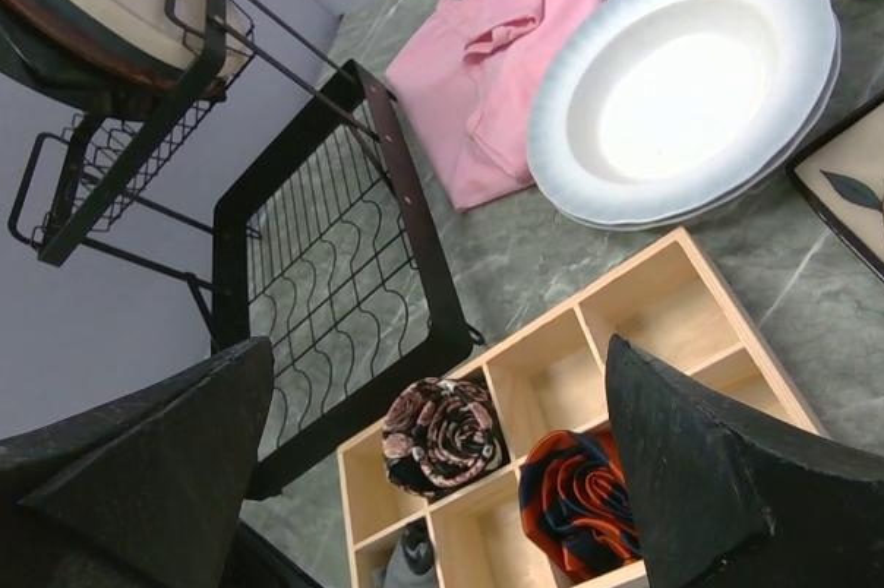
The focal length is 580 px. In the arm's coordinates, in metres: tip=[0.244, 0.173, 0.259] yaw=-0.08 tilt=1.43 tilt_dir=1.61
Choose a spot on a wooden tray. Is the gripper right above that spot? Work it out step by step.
Wooden tray: at (665, 299)
Going straight down, the gripper lands at: (739, 480)
Gap right in the image: about -0.021 m
Gap up in the image: about 0.117 m
Image right, in the arm's axes = (cos(yaw), sin(yaw)) = (cos(-0.08), sin(-0.08)) = (0.997, -0.080)
Image up, in the arm's axes = (-sin(yaw), cos(yaw)) = (0.080, 0.997)
Move = gap right * image right + gap up * image up = -0.021 * (0.997, -0.080) + 0.117 * (0.080, 0.997) = (-0.012, 0.118) m
New position = tip + move = (0.244, 0.173) + (-0.012, 0.118) = (0.232, 0.291) m
Distance to move = sqrt((-0.012)^2 + 0.118^2) = 0.119 m
Lined up (within 0.02 m)? 0.119 >= 0.02, so no
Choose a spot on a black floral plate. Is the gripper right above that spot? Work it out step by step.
Black floral plate: at (852, 173)
Going straight down, the gripper lands at: (739, 480)
Gap right in the image: about 0.099 m
Gap up in the image: about 0.154 m
Image right, in the arm's axes = (cos(yaw), sin(yaw)) = (cos(-0.08), sin(-0.08)) = (0.997, -0.080)
Image up, in the arm's axes = (-sin(yaw), cos(yaw)) = (0.080, 0.997)
Move = gap right * image right + gap up * image up = 0.099 * (0.997, -0.080) + 0.154 * (0.080, 0.997) = (0.111, 0.146) m
New position = tip + move = (0.244, 0.173) + (0.111, 0.146) = (0.355, 0.319) m
Distance to move = sqrt(0.111^2 + 0.146^2) = 0.183 m
Lined up (within 0.02 m)? 0.183 >= 0.02, so no
